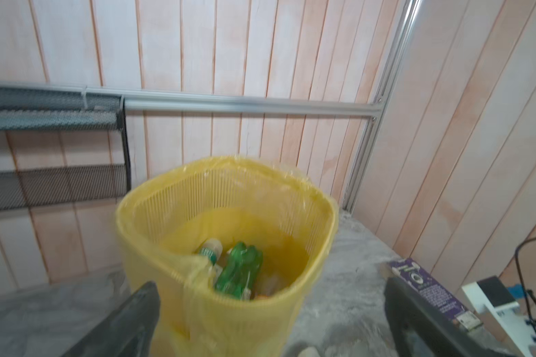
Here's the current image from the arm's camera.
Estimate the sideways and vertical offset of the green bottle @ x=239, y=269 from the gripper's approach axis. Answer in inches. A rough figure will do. 2 inches left and 11 inches down.
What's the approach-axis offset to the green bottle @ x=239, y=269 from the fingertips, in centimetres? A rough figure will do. Around 24 centimetres.
